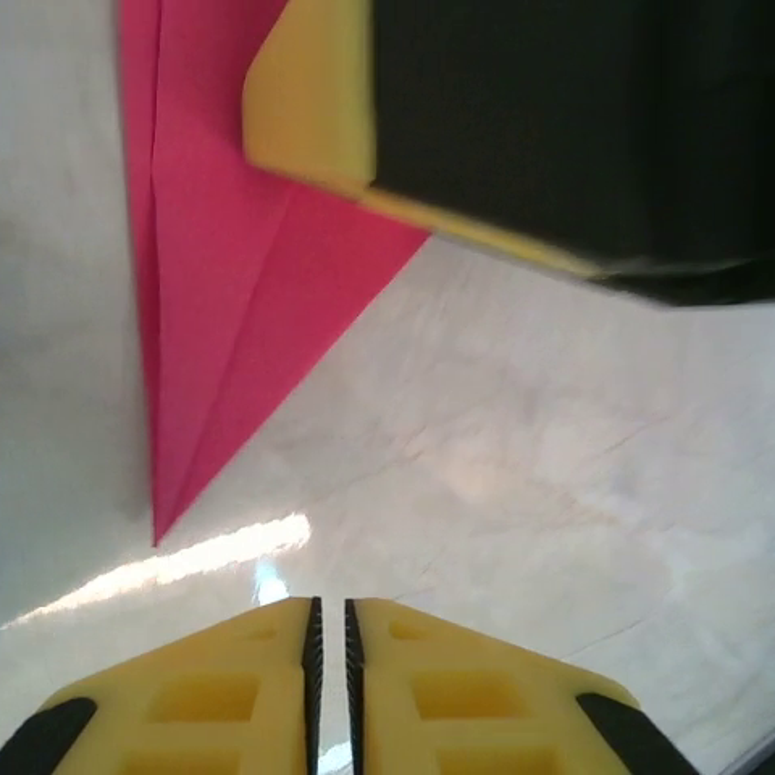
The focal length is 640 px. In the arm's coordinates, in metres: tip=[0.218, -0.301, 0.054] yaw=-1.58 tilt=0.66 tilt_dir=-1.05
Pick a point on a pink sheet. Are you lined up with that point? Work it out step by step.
Pink sheet: at (257, 265)
Spot straight below the gripper: (222, 545)
Offset right in the picture ≈ 0.007 m
Offset up in the picture ≈ 0.055 m
Picture right, in the arm's axes = (cos(yaw), sin(yaw)) = (cos(-1.58), sin(-1.58)) = (-0.009, -1.000)
Picture up, in the arm's axes = (-sin(yaw), cos(yaw)) = (1.000, -0.009)
Move = offset right · picture right + offset up · picture up = 0.007 · (-0.009, -1.000) + 0.055 · (1.000, -0.009) = (0.055, -0.007) m
New position = tip + move = (0.218, -0.301) + (0.055, -0.007) = (0.273, -0.308) m
Distance to move = √(0.055² + (-0.007)²) = 0.055 m
Lined up (within 0.02 m)? 0.055 ≥ 0.02, so no
